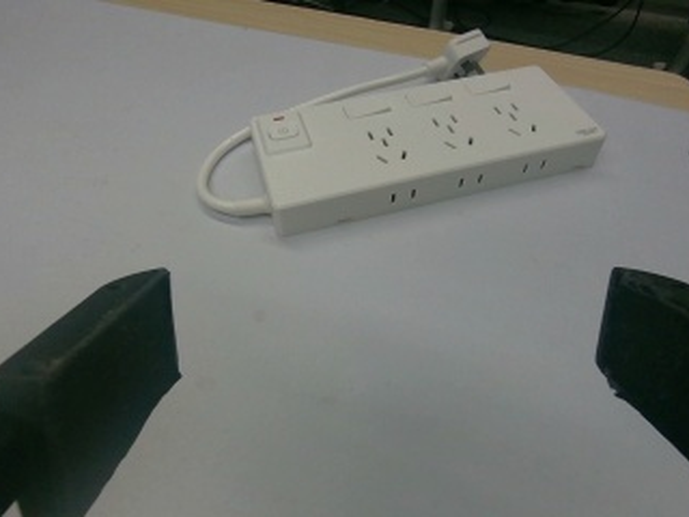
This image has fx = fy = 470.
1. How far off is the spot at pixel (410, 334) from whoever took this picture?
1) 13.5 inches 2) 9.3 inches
2
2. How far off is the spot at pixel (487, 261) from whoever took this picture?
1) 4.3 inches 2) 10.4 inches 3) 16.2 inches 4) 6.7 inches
2
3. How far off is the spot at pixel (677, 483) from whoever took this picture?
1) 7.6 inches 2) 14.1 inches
1
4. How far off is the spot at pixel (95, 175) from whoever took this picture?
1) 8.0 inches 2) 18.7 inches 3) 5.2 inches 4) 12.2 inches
4
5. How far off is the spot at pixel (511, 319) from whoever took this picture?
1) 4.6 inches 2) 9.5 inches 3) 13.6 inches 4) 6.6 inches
2
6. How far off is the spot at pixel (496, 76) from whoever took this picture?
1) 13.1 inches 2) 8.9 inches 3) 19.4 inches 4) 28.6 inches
1
